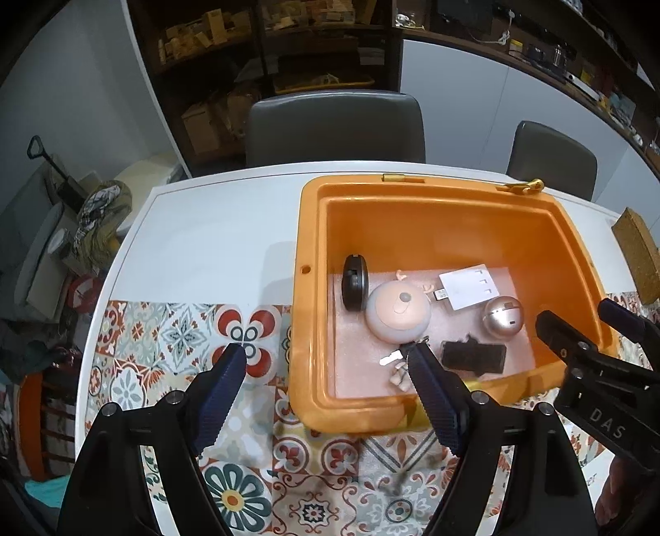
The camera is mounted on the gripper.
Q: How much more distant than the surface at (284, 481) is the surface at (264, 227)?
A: 17.4 cm
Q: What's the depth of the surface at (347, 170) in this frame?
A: 43.8 cm
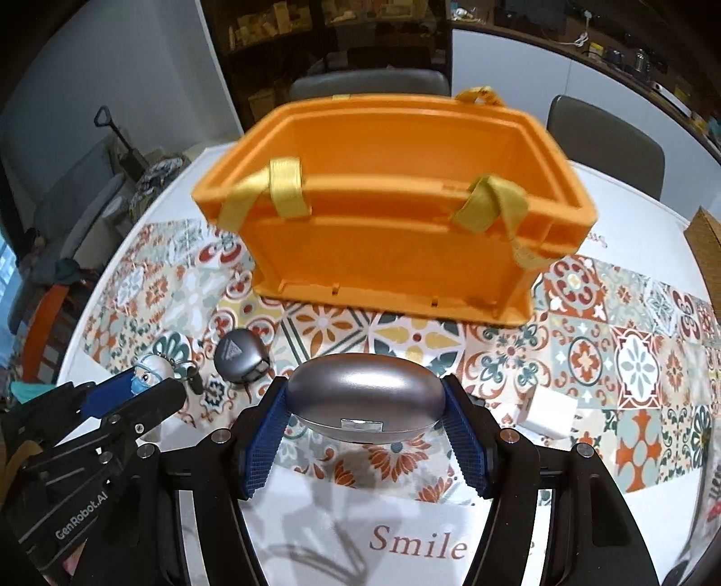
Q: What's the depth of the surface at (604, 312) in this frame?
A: 23.8 cm
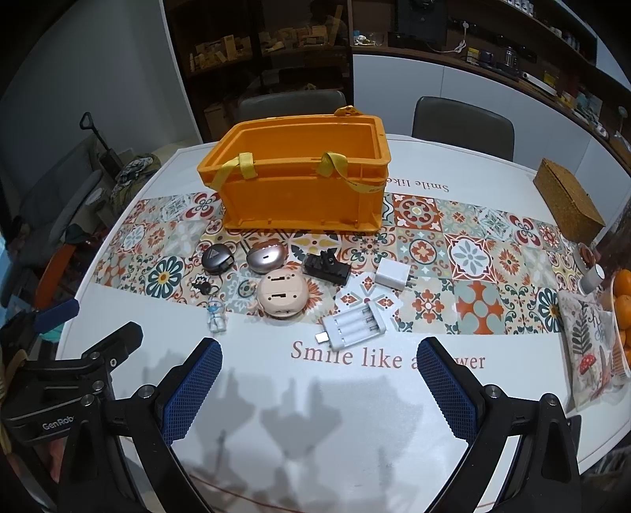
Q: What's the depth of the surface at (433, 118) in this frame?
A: 57.0 cm
